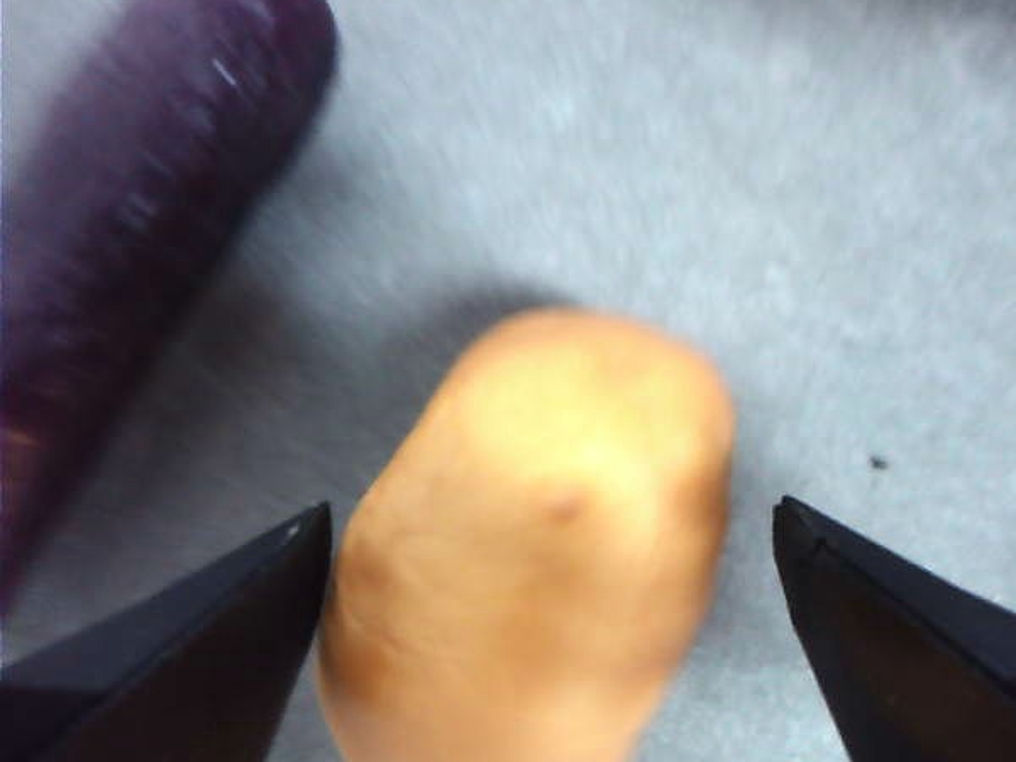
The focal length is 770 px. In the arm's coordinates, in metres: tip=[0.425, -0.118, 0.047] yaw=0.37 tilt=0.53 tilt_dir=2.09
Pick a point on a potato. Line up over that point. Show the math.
Potato: pixel (534, 524)
Spot straight below the gripper: (554, 526)
Offset right in the picture ≈ -0.001 m
Offset up in the picture ≈ 0.001 m
Picture right, in the arm's axes = (cos(yaw), sin(yaw)) = (cos(0.37), sin(0.37)) = (0.932, 0.362)
Picture up, in the arm's axes = (-sin(yaw), cos(yaw)) = (-0.362, 0.932)
Move = offset right · picture right + offset up · picture up = -0.001 · (0.932, 0.362) + 0.001 · (-0.362, 0.932) = (-0.001, 0.001) m
Target = tip + move = (0.425, -0.118) + (-0.001, 0.001) = (0.424, -0.117) m
Length of the move = √((-0.001)² + 0.001²) = 0.001 m
Lined up already (within 0.02 m)? 0.001 < 0.02, so yes
